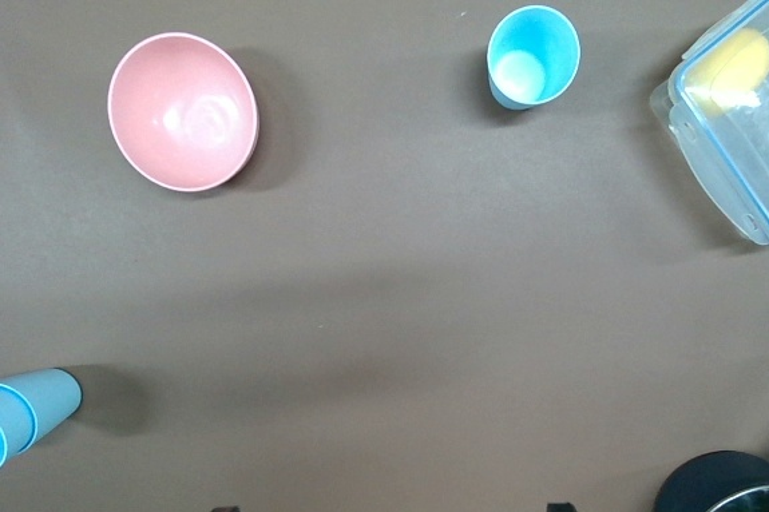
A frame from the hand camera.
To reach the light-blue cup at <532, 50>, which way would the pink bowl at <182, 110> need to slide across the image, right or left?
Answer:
right
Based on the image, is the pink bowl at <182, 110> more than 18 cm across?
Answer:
no
